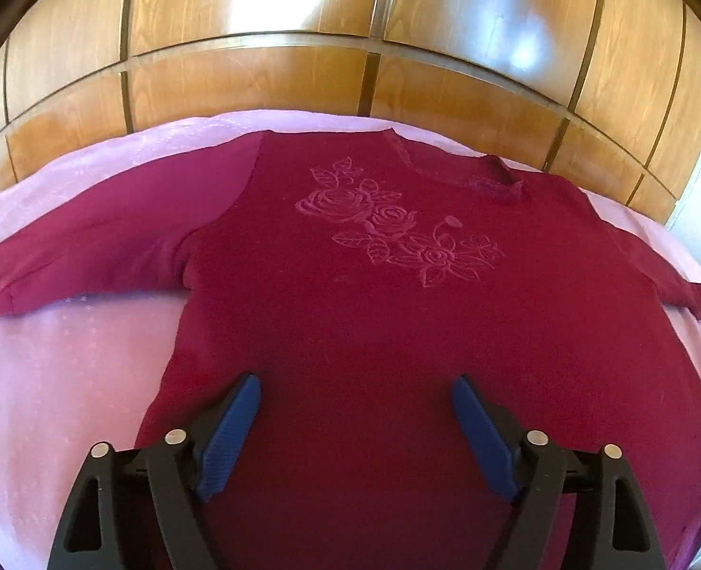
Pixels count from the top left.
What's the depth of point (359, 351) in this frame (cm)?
11.2cm

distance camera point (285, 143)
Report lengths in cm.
21.4cm

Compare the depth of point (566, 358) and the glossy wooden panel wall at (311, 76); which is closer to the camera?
Point (566, 358)

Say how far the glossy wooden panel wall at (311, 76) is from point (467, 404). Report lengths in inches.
16.3in

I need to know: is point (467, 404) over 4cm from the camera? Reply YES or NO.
YES

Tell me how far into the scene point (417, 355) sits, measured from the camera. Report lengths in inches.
4.5in

